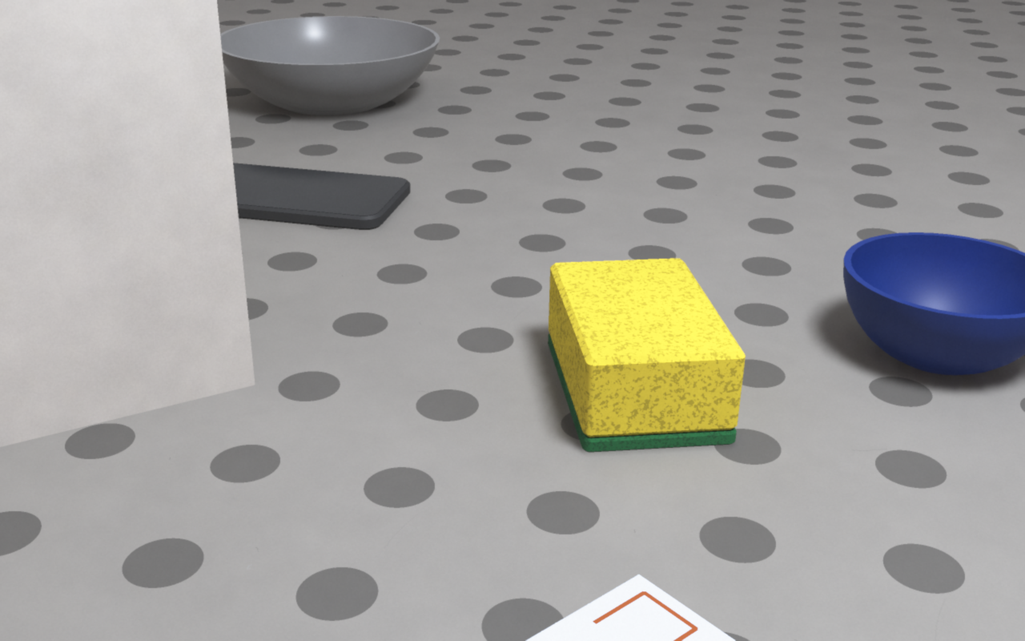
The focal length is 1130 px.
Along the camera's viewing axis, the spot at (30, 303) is 40.2 centimetres out.
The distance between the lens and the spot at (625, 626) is 26.0 centimetres.
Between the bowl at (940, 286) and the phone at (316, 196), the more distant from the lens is the phone.
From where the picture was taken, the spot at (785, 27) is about 111.3 centimetres away.
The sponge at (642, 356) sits 40.5 centimetres from the camera.
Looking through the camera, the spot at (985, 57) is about 100.9 centimetres away.
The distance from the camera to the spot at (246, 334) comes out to 45.0 centimetres.
